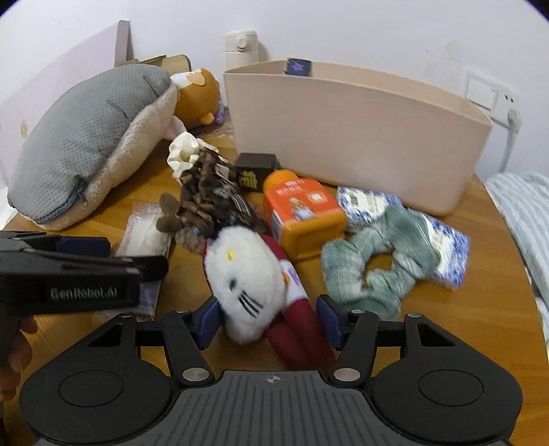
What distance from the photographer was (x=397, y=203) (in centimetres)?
22.0

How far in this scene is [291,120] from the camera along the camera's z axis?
9.10 inches

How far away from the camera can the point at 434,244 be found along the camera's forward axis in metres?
0.17

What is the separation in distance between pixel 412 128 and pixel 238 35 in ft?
1.27

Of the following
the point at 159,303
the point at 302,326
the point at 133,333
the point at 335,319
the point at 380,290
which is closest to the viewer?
the point at 133,333

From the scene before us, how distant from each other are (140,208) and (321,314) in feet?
0.77

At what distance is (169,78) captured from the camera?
299mm

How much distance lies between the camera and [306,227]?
0.18 m

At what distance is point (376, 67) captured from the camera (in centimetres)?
38.7

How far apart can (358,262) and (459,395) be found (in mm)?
135

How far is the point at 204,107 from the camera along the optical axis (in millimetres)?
392

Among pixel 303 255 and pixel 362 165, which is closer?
pixel 303 255

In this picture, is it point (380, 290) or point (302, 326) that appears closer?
point (302, 326)

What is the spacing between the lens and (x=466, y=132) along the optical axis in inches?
6.21

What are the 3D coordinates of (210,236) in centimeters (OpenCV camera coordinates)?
(-4.0, -0.3, 16.4)

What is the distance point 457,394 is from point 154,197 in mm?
310

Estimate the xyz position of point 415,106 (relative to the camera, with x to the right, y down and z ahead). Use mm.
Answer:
(117, -109, 165)

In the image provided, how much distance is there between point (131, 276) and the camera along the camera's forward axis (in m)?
0.12

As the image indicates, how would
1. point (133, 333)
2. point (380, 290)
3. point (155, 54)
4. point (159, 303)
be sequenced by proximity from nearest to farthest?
1. point (133, 333)
2. point (380, 290)
3. point (159, 303)
4. point (155, 54)

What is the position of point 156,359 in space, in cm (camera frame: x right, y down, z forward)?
(-6.9, 7.1, 13.1)

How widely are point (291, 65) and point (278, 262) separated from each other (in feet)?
0.62

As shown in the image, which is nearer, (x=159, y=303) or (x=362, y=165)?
(x=159, y=303)

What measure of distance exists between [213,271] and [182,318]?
4.1 cm
